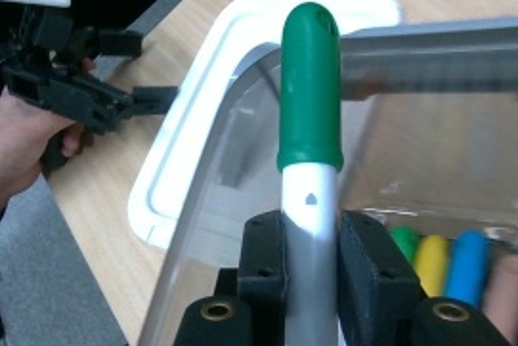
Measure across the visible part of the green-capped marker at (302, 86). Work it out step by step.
True size ≈ 1.6 cm
Opposite edges: (281, 86), (339, 86)
Apparent size = 339 − 281 = 58 px
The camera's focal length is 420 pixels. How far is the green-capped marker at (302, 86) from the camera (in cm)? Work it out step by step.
Distance = focal length × true size ÷ apparent size = 420 × 1.6 ÷ 58 = 11.6 cm
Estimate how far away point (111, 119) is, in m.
0.328
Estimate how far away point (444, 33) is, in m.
0.149
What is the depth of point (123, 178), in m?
0.369
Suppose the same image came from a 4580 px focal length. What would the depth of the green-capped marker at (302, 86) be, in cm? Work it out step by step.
Distance = focal length × true size ÷ apparent size = 4580 × 1.6 ÷ 58 = 126.3 cm
